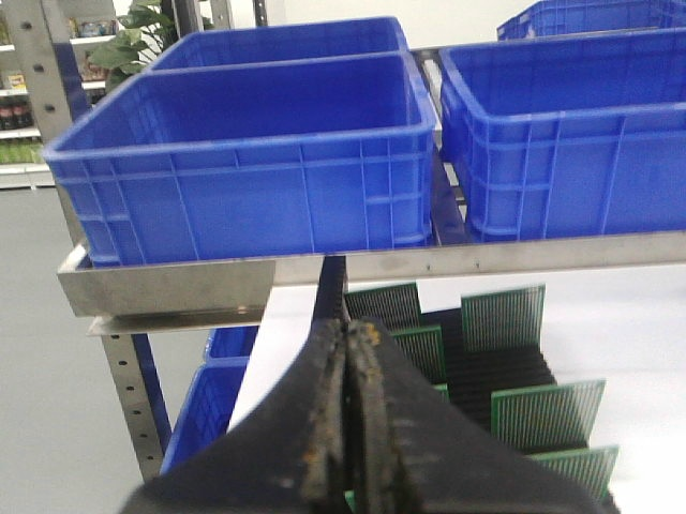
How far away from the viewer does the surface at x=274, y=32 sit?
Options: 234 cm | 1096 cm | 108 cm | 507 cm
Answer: 108 cm
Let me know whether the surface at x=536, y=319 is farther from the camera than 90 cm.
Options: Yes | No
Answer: No
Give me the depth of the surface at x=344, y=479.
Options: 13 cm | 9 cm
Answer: 9 cm
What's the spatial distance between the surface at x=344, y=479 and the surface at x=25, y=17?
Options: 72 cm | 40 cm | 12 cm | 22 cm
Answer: 72 cm
